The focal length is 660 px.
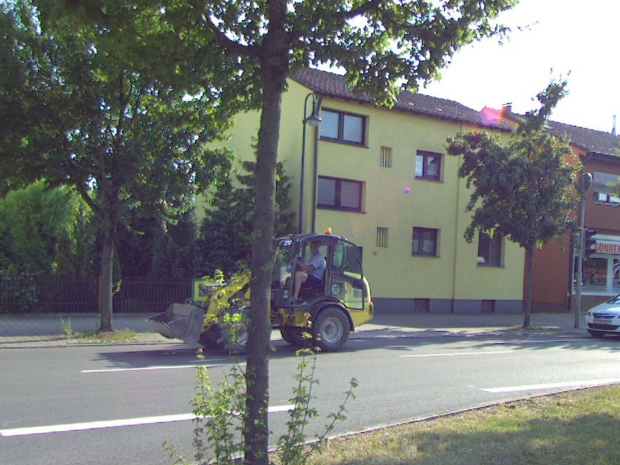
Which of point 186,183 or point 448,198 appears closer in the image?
point 186,183

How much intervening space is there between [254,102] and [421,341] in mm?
12372

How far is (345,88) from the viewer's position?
3.41 m

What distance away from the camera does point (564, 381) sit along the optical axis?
9595 mm

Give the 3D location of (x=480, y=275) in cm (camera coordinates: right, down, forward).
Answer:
(678, 167, 2641)

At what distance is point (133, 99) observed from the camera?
377cm

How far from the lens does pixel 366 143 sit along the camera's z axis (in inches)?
922

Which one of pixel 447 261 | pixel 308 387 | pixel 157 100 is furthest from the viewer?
pixel 447 261

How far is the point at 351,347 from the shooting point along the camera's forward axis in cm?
1319

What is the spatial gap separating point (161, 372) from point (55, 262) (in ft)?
33.2

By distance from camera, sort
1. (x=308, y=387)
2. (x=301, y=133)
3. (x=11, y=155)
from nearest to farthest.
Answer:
(x=308, y=387) → (x=11, y=155) → (x=301, y=133)

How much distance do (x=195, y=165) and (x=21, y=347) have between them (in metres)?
5.69

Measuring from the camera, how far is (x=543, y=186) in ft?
69.6

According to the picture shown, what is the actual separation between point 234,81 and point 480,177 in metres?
17.1

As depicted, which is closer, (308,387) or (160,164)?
(308,387)

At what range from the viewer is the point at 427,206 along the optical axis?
24.9 meters

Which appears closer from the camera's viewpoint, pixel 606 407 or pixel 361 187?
pixel 606 407

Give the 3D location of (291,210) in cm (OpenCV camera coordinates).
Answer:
(-64, -69, 2241)

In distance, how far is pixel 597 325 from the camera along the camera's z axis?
1913 cm

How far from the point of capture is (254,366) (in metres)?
10.3

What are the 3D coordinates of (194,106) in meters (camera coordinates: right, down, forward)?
(-0.61, -0.63, 3.48)

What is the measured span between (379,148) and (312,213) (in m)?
3.83

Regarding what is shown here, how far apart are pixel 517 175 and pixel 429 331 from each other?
216 inches
